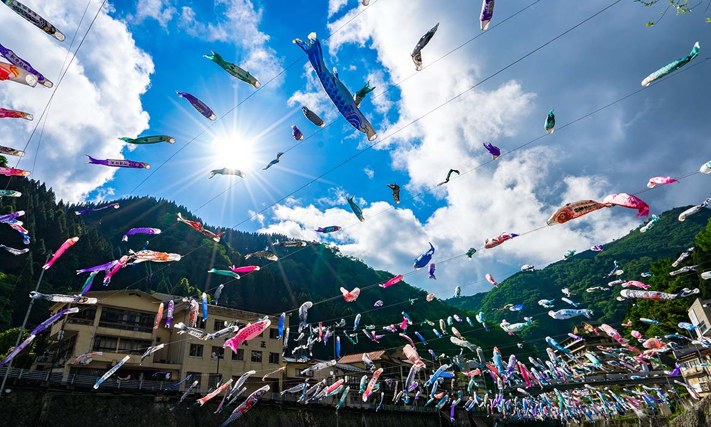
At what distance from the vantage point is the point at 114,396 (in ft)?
69.4

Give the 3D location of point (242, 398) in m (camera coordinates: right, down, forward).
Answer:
(-9.25, 15.19, 29.28)

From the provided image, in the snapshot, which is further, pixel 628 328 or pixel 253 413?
pixel 628 328

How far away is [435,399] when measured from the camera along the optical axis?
48.4m

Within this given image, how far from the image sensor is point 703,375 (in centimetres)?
4077

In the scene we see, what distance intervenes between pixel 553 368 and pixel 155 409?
34.8 metres

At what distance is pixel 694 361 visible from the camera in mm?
42267

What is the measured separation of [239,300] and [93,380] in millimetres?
48758

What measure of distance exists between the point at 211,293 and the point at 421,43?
63.4m

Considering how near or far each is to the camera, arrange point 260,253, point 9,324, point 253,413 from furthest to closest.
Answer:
point 9,324 > point 253,413 > point 260,253

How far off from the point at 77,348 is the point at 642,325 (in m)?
69.1

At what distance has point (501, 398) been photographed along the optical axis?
154 ft

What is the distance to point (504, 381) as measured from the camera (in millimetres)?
43548

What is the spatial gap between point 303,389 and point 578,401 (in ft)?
159

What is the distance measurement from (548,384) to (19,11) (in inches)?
2208

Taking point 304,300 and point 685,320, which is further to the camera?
point 304,300

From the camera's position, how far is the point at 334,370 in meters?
41.6

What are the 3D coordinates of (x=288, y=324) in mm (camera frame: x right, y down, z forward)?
(-7752, 12844, 41308)

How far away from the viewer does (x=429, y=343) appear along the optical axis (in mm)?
74116

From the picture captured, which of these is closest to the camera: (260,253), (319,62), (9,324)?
(319,62)

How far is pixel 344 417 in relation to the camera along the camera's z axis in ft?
104

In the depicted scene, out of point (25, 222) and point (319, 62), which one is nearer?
point (319, 62)

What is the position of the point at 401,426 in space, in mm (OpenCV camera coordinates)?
(4971, 22959, 38348)
